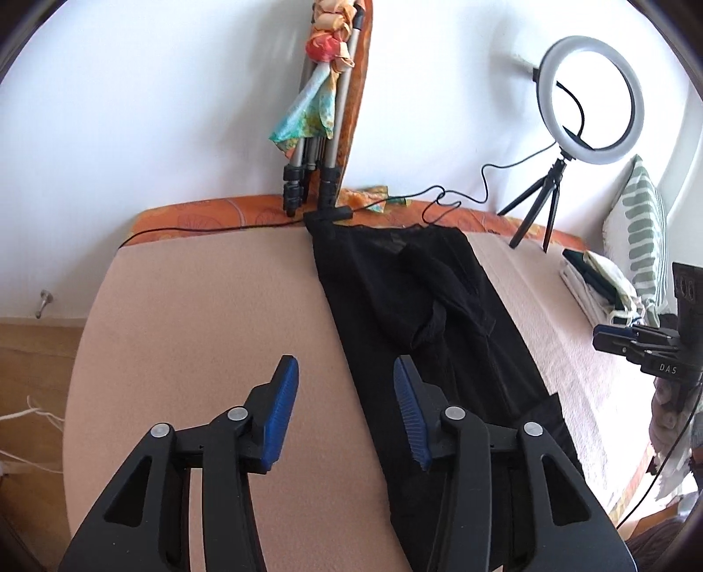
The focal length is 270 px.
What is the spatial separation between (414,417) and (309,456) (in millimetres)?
145

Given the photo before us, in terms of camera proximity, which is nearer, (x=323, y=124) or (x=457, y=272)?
(x=323, y=124)

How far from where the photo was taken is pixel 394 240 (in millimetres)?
367

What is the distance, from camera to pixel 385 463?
0.576 feet

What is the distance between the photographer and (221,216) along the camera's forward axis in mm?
359

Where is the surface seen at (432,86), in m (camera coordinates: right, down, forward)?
(0.129, -0.309, 0.304)

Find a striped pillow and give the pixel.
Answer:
[637,238]

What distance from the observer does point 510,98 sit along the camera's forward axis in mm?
315

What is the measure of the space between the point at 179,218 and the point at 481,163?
53.6 cm

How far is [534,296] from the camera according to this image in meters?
0.353

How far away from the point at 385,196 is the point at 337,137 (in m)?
0.146

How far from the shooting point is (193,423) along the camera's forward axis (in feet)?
0.577

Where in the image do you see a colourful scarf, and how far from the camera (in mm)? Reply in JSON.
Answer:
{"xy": [312, 106], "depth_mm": 251}

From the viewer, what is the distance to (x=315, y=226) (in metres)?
0.328

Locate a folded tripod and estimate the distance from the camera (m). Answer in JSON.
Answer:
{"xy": [317, 145], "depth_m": 0.310}

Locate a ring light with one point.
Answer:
(591,99)

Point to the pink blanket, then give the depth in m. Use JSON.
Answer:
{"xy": [211, 335], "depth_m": 0.233}

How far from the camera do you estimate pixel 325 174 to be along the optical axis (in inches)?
13.30

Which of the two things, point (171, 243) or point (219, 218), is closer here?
point (171, 243)

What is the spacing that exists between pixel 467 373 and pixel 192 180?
458mm

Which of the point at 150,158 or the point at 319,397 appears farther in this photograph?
the point at 150,158

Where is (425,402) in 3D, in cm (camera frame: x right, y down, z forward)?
(2.5, 3.4, 7.7)
